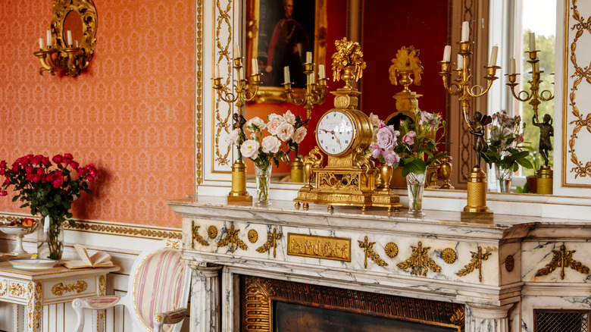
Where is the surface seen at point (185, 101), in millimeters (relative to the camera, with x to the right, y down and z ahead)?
(-709, -412, 4477)

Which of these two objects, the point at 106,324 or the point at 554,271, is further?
the point at 106,324

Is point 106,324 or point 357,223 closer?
point 357,223

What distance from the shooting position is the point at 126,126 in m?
4.83

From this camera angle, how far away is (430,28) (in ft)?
11.1

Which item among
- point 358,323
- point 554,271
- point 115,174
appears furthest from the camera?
point 115,174

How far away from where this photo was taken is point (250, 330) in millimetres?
3771

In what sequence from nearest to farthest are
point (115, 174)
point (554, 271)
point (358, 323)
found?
point (554, 271)
point (358, 323)
point (115, 174)

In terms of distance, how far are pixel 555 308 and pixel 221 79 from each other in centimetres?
235

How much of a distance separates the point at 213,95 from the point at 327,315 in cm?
158

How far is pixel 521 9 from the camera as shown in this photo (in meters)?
3.08

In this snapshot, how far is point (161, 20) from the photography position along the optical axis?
15.1 ft

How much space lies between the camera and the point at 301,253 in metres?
3.30

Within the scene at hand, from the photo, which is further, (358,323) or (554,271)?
(358,323)

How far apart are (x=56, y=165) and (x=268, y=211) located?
2.54m

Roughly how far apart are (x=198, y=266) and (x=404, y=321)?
1199 millimetres

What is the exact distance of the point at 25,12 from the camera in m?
5.49

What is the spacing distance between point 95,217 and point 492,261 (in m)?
3.25

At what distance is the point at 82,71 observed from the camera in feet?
16.8

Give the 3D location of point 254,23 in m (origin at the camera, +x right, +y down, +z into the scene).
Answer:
(-0.25, -0.85, 4.16)

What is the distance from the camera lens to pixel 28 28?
547cm

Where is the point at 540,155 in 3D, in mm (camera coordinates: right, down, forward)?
(1074, -45, 3051)

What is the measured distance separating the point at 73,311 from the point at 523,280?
3.61 m
